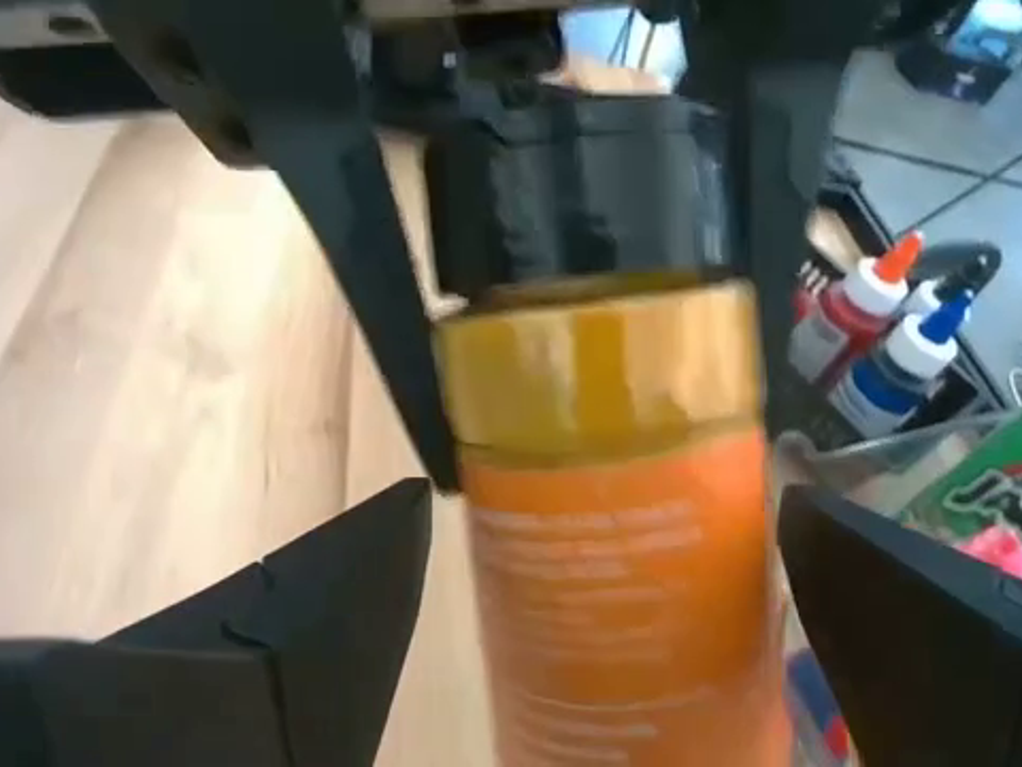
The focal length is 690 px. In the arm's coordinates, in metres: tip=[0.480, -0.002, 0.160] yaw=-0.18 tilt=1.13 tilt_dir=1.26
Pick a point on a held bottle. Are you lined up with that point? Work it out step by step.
Held bottle: at (612, 491)
Spot straight below the gripper: (622, 504)
Error right in the picture ≈ -0.009 m
Error up in the picture ≈ -0.011 m
Picture right, in the arm's axes = (cos(yaw), sin(yaw)) = (cos(-0.18), sin(-0.18)) = (0.984, -0.179)
Picture up, in the arm's axes = (-sin(yaw), cos(yaw)) = (0.179, 0.984)
Move = error right × picture right + error up × picture up = -0.009 × (0.984, -0.179) + (-0.011) × (0.179, 0.984) = (-0.011, -0.009) m
New position = tip + move = (0.480, -0.002) + (-0.011, -0.009) = (0.469, -0.011) m
Distance to move = √((-0.011)² + (-0.009)²) = 0.014 m
Lined up (within 0.02 m)? 0.014 < 0.02, so yes
